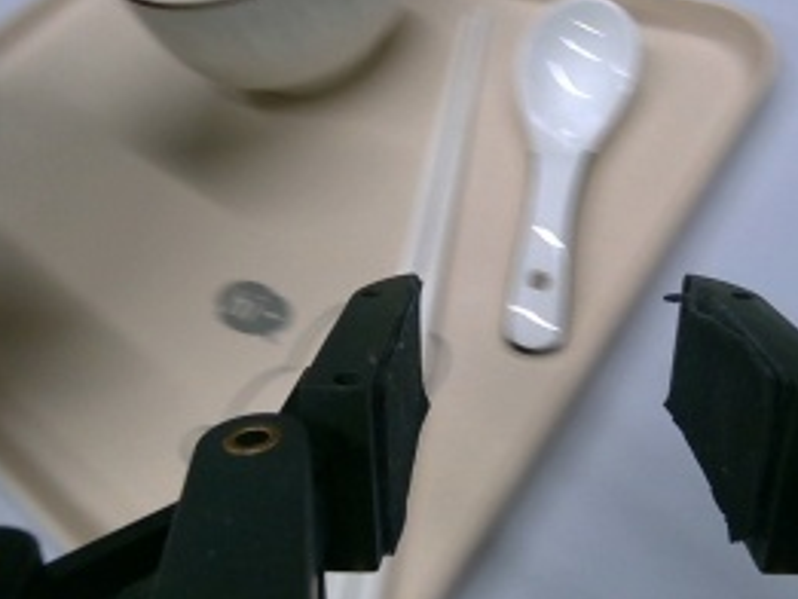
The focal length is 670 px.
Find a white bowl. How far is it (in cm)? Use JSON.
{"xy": [273, 10], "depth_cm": 21.9}
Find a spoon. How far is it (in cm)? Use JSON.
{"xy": [579, 56], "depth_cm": 23.3}
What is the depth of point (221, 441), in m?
0.070
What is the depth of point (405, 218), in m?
0.233
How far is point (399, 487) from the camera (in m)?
0.082
